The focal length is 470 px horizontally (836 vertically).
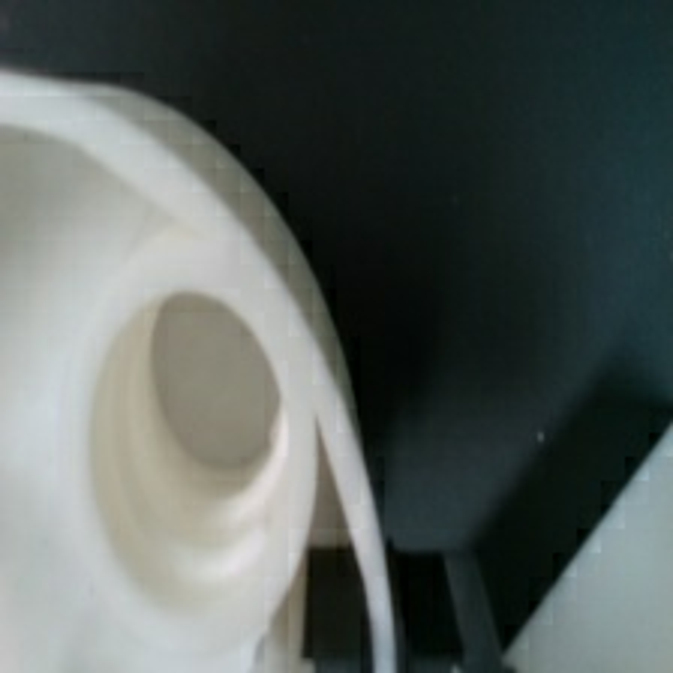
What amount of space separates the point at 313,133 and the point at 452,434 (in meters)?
0.04

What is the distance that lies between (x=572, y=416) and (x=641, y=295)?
0.02 meters

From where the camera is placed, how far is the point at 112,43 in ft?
0.27

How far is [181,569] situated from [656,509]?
102 mm

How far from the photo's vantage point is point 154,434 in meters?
0.11

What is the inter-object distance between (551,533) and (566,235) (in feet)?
0.12

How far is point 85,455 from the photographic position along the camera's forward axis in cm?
10.2

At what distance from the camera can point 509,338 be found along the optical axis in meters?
0.10

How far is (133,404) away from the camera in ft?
0.34

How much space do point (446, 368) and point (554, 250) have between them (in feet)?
0.09

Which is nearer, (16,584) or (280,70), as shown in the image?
(280,70)

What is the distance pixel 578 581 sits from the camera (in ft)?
0.34

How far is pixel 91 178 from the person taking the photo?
9.6 centimetres

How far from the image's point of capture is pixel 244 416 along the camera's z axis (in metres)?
0.10

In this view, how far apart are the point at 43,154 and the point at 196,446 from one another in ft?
0.15

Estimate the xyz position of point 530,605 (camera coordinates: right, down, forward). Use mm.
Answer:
(43, 35, 108)

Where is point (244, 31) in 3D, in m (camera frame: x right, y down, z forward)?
(-0.017, -0.030, 0.086)

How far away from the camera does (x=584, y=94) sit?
0.09 meters

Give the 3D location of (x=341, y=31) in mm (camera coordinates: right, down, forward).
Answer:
(0, -31, 88)
